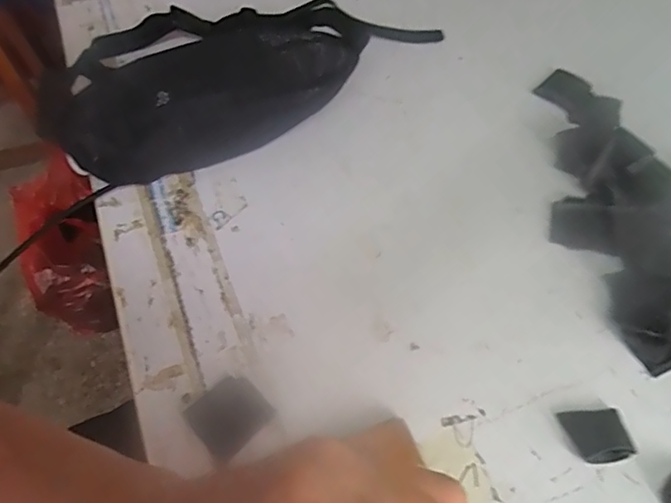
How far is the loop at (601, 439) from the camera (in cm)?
39.4
